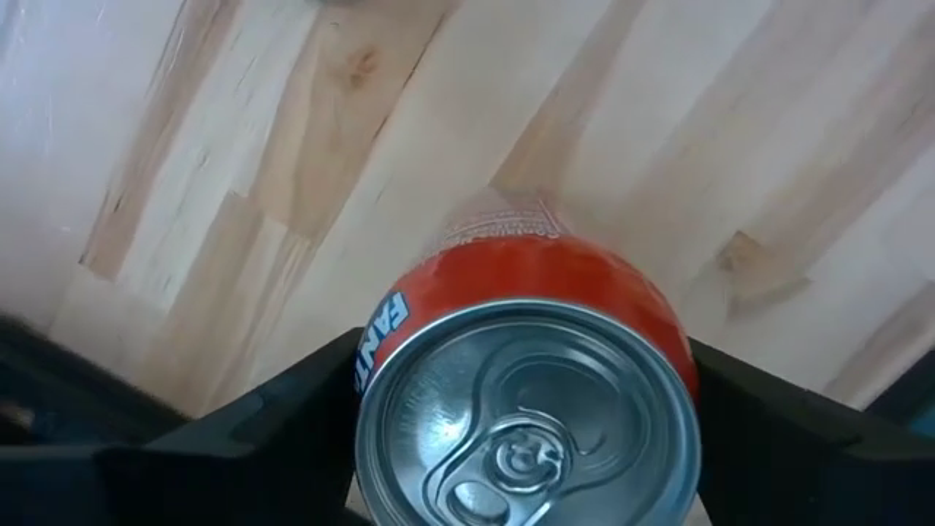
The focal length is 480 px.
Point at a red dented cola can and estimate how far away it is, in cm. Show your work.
Location: (528, 374)
Endpoints: (358, 357), (690, 357)
Apparent span = 690 − 358 = 332 px
Physical span ≈ 5.5 cm
Depth = focal length × physical span ÷ apparent span = 480 × 5.5 ÷ 332 = 8.0 cm
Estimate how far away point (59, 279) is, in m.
0.212
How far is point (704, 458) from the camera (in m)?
0.084
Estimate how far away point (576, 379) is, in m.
0.074
